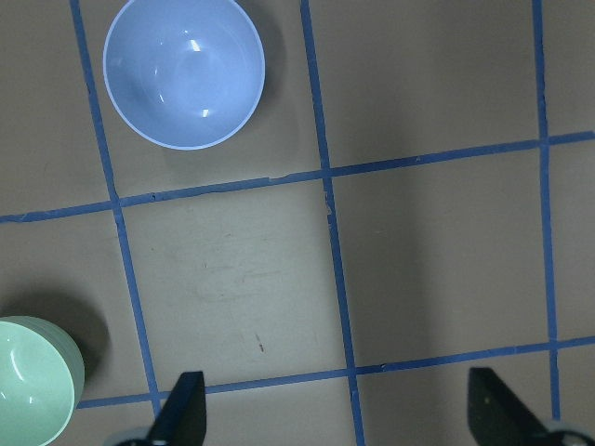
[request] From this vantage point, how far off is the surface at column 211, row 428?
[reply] I'd estimate 53.0 cm.
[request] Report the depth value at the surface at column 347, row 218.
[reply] Somewhere near 48.7 cm.
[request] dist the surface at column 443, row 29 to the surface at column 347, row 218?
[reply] The distance is about 22.5 cm.
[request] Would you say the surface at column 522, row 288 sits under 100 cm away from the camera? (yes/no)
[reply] yes
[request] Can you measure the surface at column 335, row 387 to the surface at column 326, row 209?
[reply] Looks like 21.7 cm.
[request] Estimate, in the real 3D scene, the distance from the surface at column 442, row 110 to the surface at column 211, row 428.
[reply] Looks like 46.2 cm.
